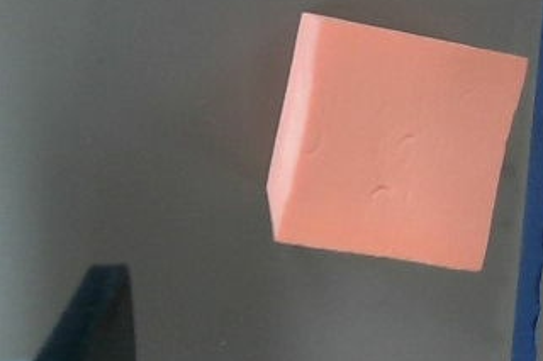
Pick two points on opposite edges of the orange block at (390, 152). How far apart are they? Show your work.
Physical size ≈ 6.1 cm
Endpoints: (370, 253), (415, 35)
Size in pixels = √((415 − 370)² + (253 − 35)²) = 223 px
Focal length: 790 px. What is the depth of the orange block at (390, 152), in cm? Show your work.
Depth = focal length × physical size / size in pixels = 790 × 6.1 / 223 = 21.6 cm
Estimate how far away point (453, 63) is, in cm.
21.4
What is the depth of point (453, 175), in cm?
21.7
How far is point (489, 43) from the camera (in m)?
0.275
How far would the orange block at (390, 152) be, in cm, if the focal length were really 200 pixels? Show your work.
Depth = focal length × physical size / size in pixels = 200 × 6.1 / 223 = 5.5 cm
